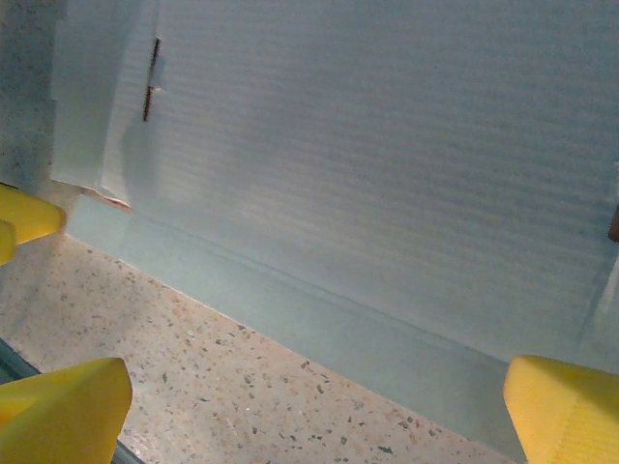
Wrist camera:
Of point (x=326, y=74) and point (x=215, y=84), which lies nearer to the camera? point (x=326, y=74)
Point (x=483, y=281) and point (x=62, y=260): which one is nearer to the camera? point (x=483, y=281)
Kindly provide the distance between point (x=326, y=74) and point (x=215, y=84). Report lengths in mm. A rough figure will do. 55 millimetres
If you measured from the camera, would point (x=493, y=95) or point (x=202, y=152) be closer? point (x=493, y=95)
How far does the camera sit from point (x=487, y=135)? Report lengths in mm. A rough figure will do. 119 millimetres
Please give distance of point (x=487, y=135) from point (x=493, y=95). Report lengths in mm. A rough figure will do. 12 millimetres
